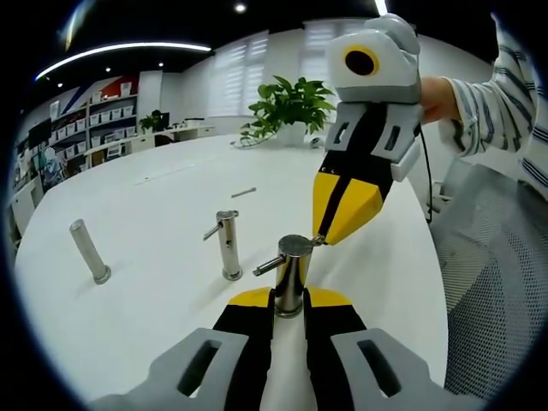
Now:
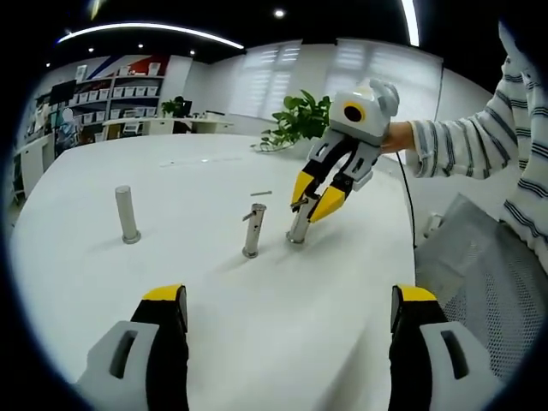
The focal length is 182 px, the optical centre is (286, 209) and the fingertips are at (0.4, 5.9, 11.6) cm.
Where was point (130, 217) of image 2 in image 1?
[92, 253]
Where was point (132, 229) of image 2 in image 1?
[99, 266]
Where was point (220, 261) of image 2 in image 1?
[197, 291]
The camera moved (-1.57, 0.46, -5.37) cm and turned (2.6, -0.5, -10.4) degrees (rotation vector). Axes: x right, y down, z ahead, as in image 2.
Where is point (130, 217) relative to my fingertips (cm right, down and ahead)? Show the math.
In image 1: (92, 253)
Lens distortion: too large to triangulate
Depth by eye ≈ 14.6 cm
Right of the camera ≈ -17.2 cm
Down from the camera ≈ 0.9 cm
From the fingertips = (right, down, depth) − fingertips = (-17.2, 0.9, 14.6) − (0.4, 5.9, 11.6) = (-17.6, -5.0, 3.0) cm
Is that point where the fingertips would close? no
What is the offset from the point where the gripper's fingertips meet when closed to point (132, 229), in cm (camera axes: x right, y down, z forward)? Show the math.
In image 1: (99, 266)
Lens distortion: too large to triangulate
Depth by eye ≈ 15.1 cm
Right of the camera ≈ -17.6 cm
Down from the camera ≈ 2.2 cm
From the fingertips = (right, down, depth) − fingertips = (-17.6, 2.2, 15.1) − (0.4, 5.9, 11.6) = (-18.0, -3.7, 3.5) cm
Is that point where the fingertips would close? no
